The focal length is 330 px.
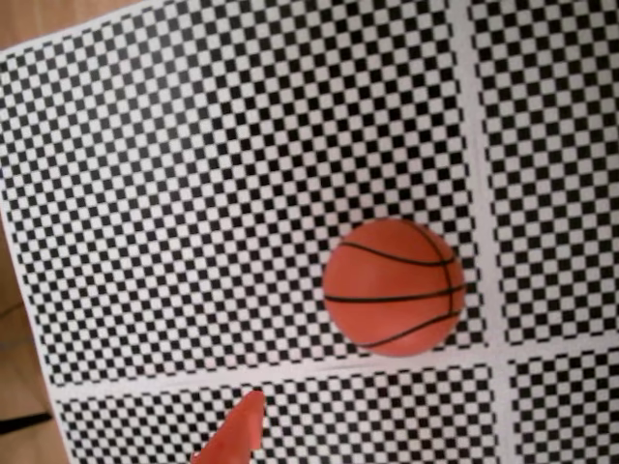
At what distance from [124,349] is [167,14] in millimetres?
206

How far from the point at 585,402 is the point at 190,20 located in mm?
309

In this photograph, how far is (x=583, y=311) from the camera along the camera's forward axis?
0.182 metres

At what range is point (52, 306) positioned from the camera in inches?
8.82

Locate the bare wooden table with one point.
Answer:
(28, 20)

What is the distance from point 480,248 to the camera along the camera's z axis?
18.2 centimetres

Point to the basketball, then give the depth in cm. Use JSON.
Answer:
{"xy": [393, 285], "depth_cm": 13.0}

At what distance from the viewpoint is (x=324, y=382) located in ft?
0.683

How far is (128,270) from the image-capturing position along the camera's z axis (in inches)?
8.41

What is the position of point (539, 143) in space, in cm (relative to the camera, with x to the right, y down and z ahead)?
(11.9, -4.8, 17.2)

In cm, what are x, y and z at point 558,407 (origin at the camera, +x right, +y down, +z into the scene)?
(14.5, 9.9, 19.2)

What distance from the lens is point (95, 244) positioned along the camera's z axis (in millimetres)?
213

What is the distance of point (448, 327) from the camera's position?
13.4 centimetres

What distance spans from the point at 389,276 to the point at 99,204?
0.182m

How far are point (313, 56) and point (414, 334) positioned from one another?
148 millimetres

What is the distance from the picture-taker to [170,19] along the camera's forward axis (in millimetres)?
184
